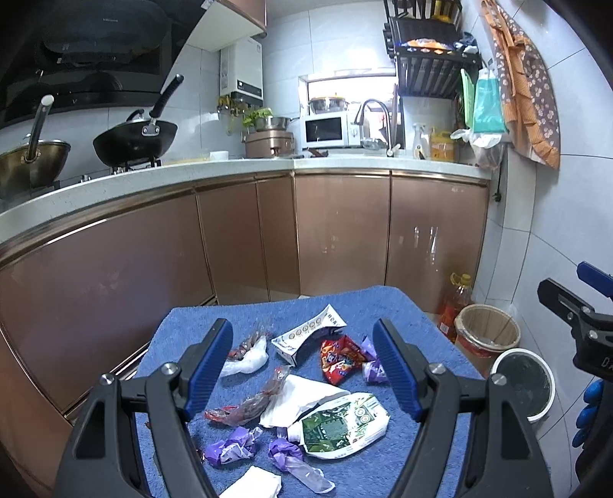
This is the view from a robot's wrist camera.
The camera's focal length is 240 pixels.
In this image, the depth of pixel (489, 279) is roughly 72 centimeters.
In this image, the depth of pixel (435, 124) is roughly 111 centimeters.
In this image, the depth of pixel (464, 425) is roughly 20 centimeters.
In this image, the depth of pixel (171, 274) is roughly 51 centimeters.
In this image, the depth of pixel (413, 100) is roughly 111 centimeters.
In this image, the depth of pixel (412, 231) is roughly 93 centimeters.
